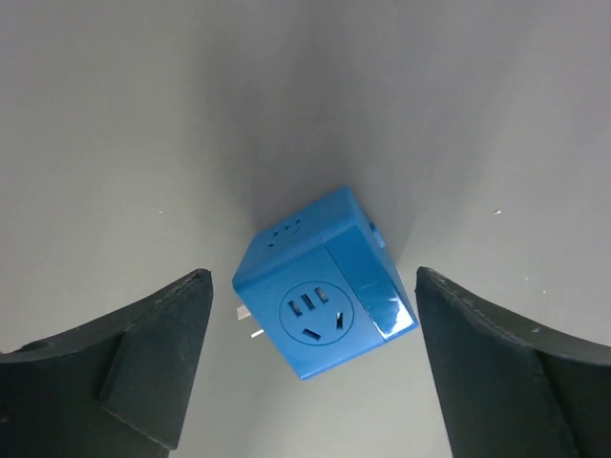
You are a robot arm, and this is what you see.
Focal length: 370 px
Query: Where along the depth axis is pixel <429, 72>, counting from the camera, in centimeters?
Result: 17.5 centimeters
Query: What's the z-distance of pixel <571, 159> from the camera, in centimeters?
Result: 18.6 centimeters
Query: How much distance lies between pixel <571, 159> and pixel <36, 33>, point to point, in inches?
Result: 10.6 inches
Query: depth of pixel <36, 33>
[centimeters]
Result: 17.6 centimeters
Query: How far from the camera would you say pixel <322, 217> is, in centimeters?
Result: 16.1 centimeters
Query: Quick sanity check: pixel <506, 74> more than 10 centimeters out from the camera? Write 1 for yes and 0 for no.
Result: 1
